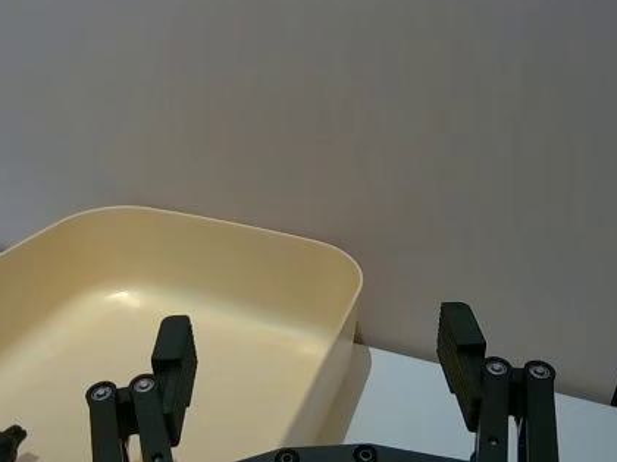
### distance the box near (128, 291) and point (438, 379)
Report lengths in cm. Roughly is fine.
about 26 cm

### How far is point (74, 162) from me, looking through this camera? Report lengths in cm. Roughly is fine.
about 48 cm

### How much distance lies between point (137, 200) and point (222, 135), point to point? Report lengths in cm. Roughly is fine.
about 11 cm

### From the camera, how far is the box near (128, 291)? Report lengths in cm. Roughly is fine.
about 48 cm

### What depth would a depth sensor at the camera report for point (438, 379)? Report lengths in cm. Roughly is fine.
about 41 cm

### Which one is farther, camera-wise: point (206, 299) or point (472, 229)?
point (206, 299)

### what is distance of point (222, 135) to the camera
Report lengths in cm. Roughly is fine.
about 41 cm

### How far from the camera would you say point (84, 69) is? Report lengths in cm. Roughly is fine.
about 43 cm

